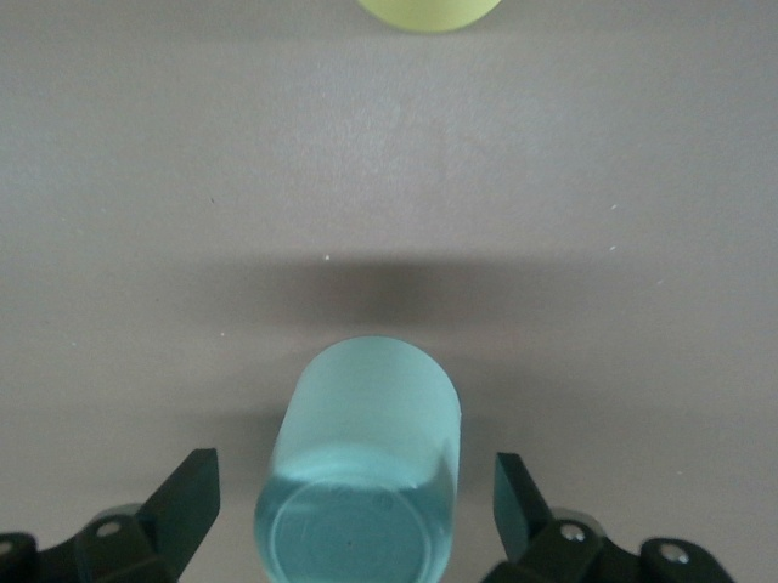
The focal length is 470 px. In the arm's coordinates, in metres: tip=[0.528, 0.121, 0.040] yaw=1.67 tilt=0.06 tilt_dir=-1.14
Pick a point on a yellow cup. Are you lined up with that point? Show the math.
Yellow cup: at (446, 18)
Going straight down, the gripper lands at: (361, 464)
Gap right in the picture ≈ 0.032 m
Gap up in the picture ≈ 0.158 m
Picture right, in the arm's axes = (cos(yaw), sin(yaw)) = (cos(1.67), sin(1.67)) = (-0.099, 0.995)
Picture up, in the arm's axes = (-sin(yaw), cos(yaw)) = (-0.995, -0.099)
Move = gap right × picture right + gap up × picture up = 0.032 × (-0.099, 0.995) + 0.158 × (-0.995, -0.099) = (-0.160, 0.016) m
Target = tip + move = (0.528, 0.121) + (-0.160, 0.016) = (0.368, 0.137) m
Distance to move = √((-0.160)² + 0.016²) = 0.161 m
Lined up (within 0.02 m)? 0.161 ≥ 0.02, so no
